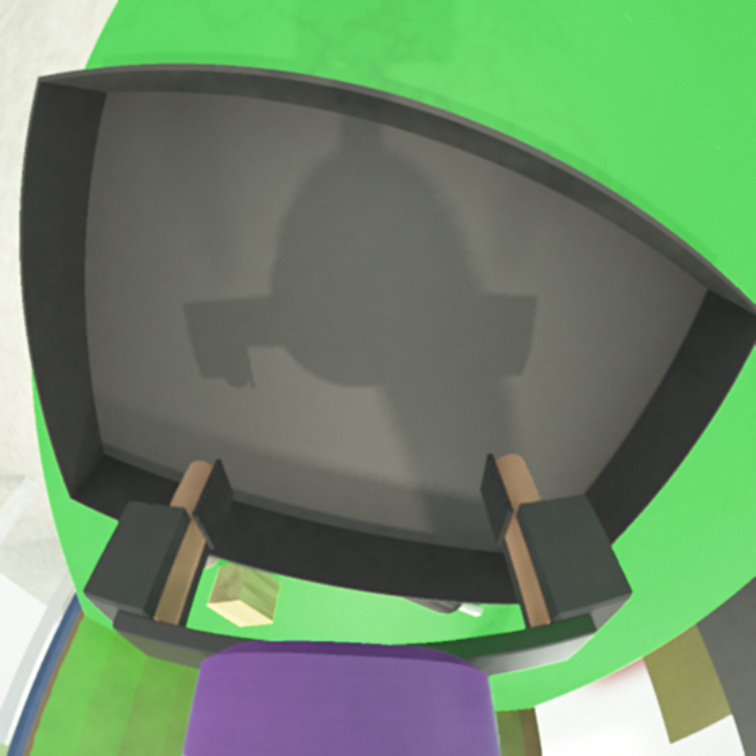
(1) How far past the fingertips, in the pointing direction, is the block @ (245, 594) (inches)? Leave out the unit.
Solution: 1.0
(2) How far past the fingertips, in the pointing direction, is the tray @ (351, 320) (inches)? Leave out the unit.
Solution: 2.0
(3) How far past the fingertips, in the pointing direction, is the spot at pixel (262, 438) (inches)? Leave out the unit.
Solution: 2.0
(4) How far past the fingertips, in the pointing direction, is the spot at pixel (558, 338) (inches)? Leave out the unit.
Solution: 1.9
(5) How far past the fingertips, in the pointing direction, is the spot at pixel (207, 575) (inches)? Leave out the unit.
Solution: 2.2
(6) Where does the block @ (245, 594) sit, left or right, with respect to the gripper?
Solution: left
